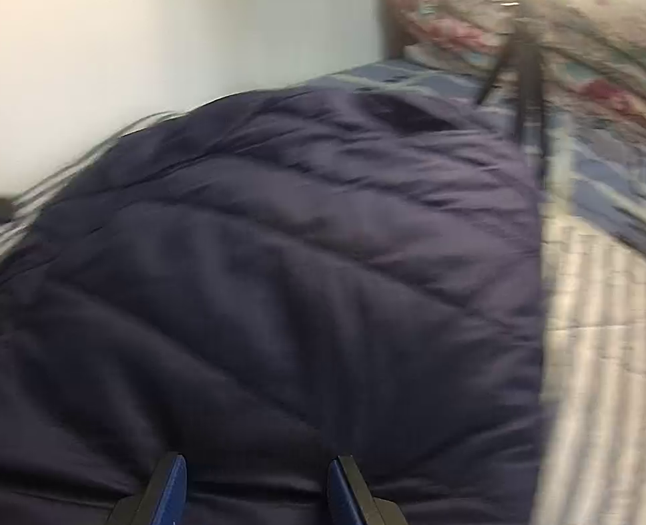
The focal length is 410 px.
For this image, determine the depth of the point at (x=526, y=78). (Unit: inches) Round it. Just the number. 13
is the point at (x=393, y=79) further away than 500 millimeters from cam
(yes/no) yes
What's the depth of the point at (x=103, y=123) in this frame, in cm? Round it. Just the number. 38
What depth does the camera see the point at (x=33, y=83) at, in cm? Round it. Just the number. 29
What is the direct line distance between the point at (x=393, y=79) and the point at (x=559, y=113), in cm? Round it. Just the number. 37
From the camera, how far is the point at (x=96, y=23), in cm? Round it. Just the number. 33
